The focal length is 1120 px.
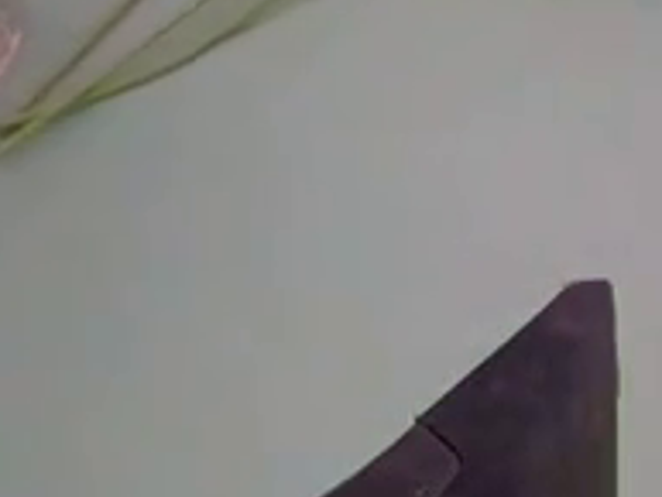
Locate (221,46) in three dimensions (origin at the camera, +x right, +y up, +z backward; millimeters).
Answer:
(-41, 80, -463)

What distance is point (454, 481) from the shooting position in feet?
0.221

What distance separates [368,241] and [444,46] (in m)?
0.075

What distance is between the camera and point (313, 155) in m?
0.414

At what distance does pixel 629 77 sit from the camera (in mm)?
346

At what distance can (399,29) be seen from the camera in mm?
411

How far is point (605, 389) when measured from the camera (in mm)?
85

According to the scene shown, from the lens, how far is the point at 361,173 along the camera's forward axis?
0.399 metres

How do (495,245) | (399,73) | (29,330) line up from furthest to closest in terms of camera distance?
(29,330), (399,73), (495,245)

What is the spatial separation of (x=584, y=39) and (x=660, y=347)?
0.367 feet

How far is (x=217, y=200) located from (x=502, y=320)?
0.134 m

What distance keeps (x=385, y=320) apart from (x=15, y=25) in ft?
0.838

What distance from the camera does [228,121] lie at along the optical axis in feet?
1.463

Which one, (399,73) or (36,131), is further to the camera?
(36,131)

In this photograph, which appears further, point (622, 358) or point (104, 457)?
point (104, 457)

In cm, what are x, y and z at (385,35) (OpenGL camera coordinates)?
(2.0, 7.8, -41.5)

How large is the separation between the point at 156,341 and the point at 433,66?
13.7cm

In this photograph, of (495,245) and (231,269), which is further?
(231,269)

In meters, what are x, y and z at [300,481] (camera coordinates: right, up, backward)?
(-0.007, -0.072, -0.370)

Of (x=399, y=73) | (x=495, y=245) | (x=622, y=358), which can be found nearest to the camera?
(x=622, y=358)

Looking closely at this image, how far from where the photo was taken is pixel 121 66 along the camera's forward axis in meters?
0.491

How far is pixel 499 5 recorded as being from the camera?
38.8 centimetres
